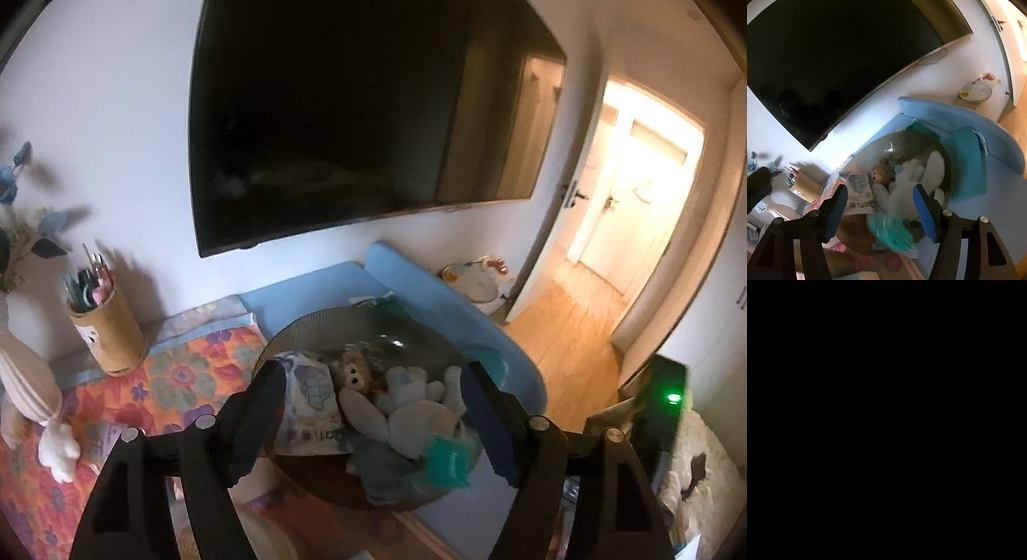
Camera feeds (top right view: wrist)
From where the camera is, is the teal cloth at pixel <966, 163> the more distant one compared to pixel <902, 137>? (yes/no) no
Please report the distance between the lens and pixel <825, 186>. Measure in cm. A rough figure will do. 47 centimetres
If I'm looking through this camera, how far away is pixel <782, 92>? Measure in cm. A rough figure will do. 26 centimetres
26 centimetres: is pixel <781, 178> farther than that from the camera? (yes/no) yes
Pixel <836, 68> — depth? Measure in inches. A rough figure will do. 12 inches
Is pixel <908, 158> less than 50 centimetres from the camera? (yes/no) yes
